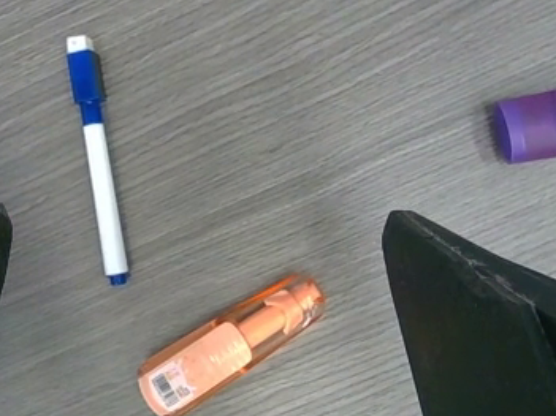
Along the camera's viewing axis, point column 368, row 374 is 27 cm out.
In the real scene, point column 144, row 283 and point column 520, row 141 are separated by 17 cm, point to point.
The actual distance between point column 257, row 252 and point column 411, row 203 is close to 7 cm.
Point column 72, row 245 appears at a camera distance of 27 cm.
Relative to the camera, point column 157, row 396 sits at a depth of 26 cm.
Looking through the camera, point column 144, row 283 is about 27 cm away.
